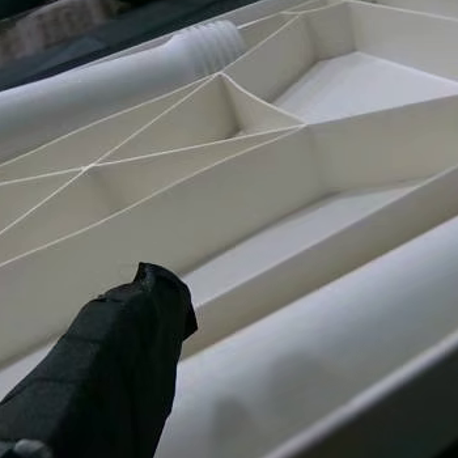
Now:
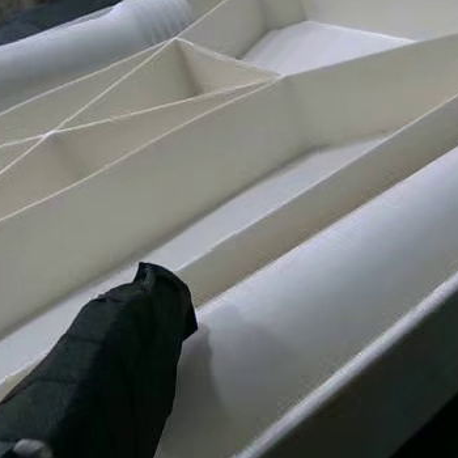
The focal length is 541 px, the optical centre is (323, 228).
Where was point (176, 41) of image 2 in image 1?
[220, 75]
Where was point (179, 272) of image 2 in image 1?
hidden
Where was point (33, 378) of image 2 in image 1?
on the gripper
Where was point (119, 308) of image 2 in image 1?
on the gripper
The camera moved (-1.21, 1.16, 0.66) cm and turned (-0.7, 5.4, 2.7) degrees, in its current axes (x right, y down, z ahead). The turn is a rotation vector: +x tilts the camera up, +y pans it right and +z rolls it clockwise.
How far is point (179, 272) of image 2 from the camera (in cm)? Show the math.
Same point in image 1: hidden, so can't triangulate
Estimated depth ≈ 12.2 cm
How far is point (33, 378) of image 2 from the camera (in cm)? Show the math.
Same point in image 1: it moves with the camera, so can't triangulate
Estimated depth ≈ 6.5 cm
